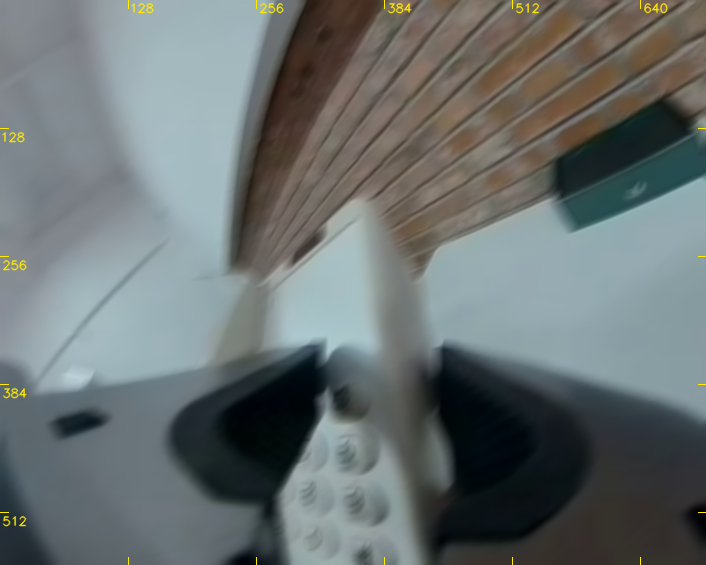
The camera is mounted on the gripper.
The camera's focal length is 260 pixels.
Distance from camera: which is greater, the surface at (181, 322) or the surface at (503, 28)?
the surface at (181, 322)
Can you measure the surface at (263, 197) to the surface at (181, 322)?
6.3 feet
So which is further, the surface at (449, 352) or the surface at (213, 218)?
the surface at (213, 218)
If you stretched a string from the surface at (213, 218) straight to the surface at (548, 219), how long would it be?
5.4 feet
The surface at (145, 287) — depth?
7.7 feet
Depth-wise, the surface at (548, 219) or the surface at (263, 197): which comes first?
the surface at (548, 219)
